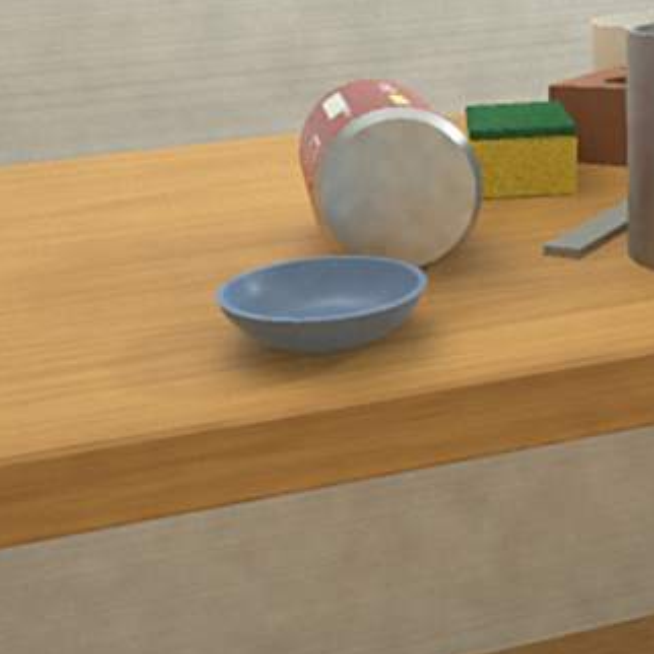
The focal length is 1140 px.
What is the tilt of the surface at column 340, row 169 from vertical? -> 1 degree
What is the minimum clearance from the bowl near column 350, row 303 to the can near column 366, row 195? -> 2.5 cm
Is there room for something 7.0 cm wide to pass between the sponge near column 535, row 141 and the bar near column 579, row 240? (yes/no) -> no
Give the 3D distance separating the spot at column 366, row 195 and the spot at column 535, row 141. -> 16.0 cm
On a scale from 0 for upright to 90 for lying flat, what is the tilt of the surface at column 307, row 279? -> 35 degrees
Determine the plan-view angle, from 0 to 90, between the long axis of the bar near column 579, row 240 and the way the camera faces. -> 39 degrees
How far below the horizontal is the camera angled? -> 19 degrees
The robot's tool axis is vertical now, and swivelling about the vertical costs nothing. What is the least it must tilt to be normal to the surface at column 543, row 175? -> 90 degrees
